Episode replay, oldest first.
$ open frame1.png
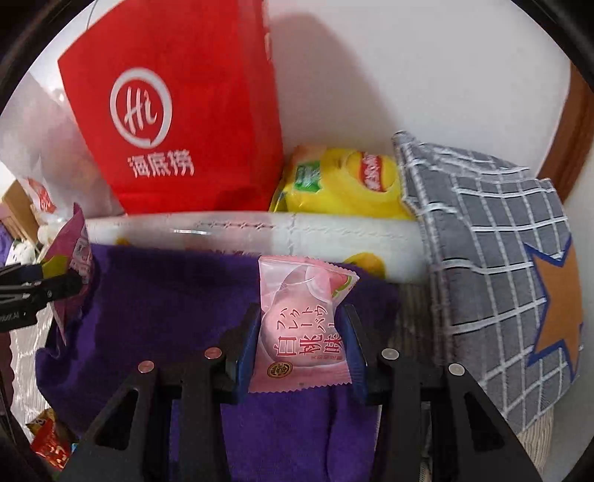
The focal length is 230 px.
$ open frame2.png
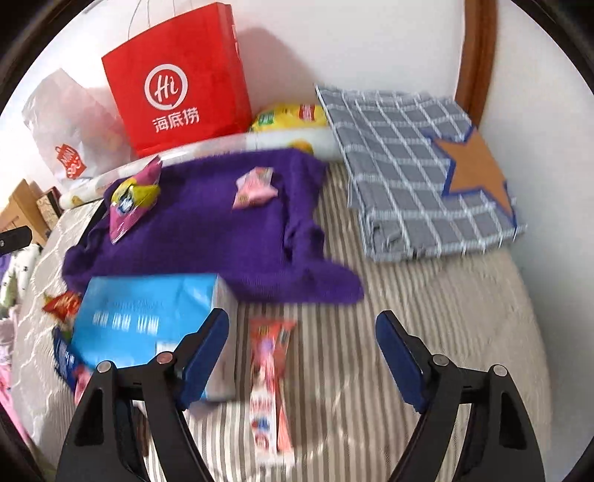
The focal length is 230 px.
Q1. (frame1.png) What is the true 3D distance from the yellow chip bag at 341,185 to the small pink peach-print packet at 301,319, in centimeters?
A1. 16.7 cm or so.

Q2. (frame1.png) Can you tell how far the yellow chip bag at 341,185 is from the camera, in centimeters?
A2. 22.7 cm, roughly.

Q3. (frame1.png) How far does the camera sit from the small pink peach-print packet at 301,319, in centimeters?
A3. It's about 9.9 cm away.

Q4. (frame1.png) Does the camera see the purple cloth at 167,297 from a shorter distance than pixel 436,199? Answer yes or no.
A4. no

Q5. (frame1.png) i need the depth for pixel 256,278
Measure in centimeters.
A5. Estimated at 18.5 cm.

